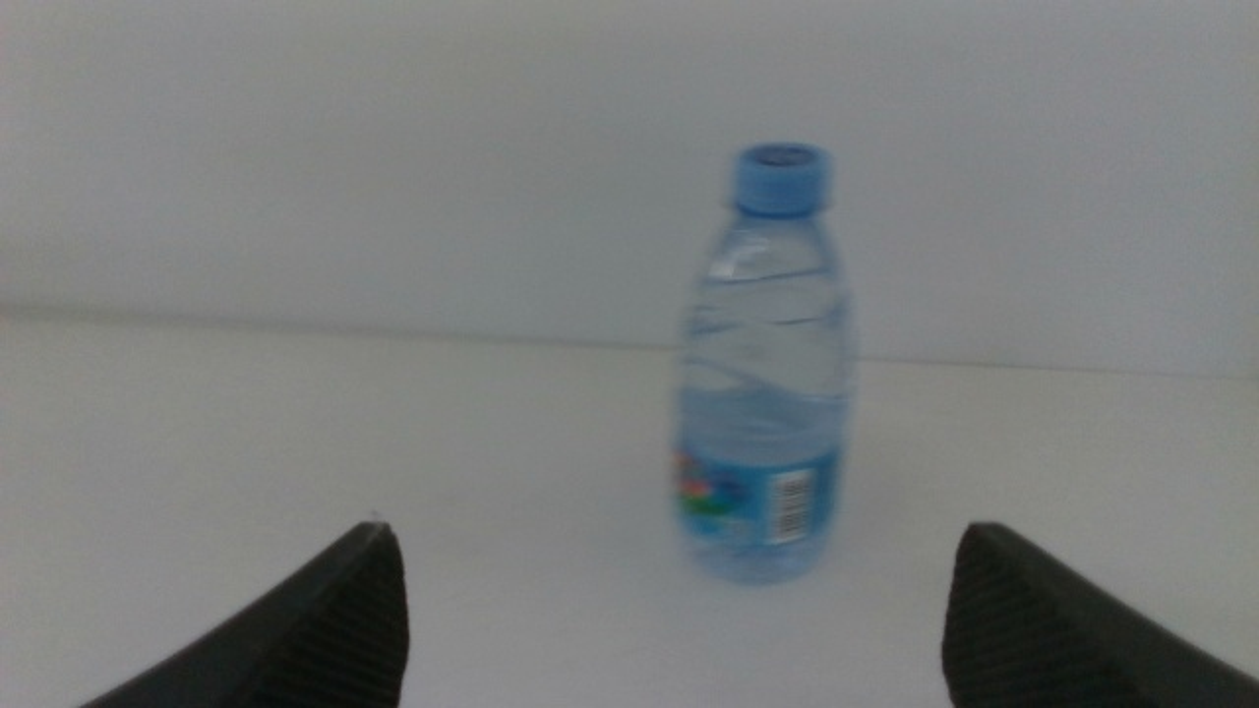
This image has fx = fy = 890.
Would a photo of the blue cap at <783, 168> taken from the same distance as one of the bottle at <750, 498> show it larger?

no

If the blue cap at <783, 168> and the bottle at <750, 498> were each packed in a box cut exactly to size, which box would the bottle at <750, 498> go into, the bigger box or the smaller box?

the bigger box

